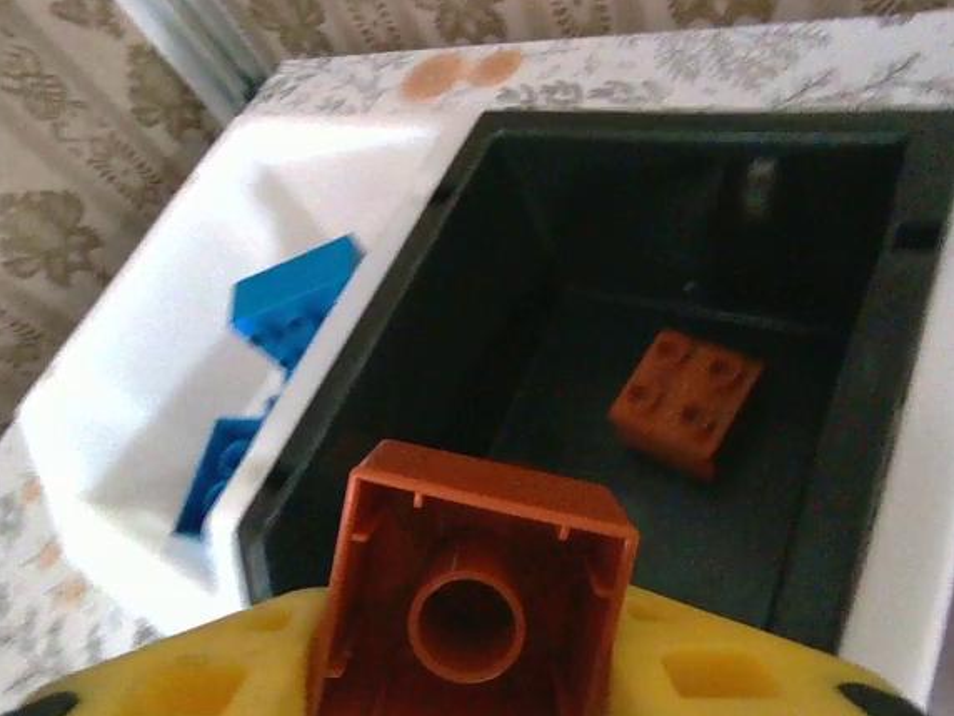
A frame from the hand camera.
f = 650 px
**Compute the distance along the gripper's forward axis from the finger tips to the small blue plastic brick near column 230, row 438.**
About 0.148 m.

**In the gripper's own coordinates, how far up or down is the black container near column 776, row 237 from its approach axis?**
I'd say 0.031 m up.

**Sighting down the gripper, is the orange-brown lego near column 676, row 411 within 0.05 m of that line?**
No.

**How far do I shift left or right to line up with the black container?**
0.088 m to the right, approximately.

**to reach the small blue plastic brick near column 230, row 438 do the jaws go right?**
No.

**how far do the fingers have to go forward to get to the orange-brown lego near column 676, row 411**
Roughly 0.091 m.

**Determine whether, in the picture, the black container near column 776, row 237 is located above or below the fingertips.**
In the picture, the black container near column 776, row 237 is above the fingertips.

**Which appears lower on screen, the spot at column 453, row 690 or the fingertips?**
The spot at column 453, row 690 is lower in the picture.

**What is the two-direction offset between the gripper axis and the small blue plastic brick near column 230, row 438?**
You'd move 0.083 m to the left and 0.058 m down.

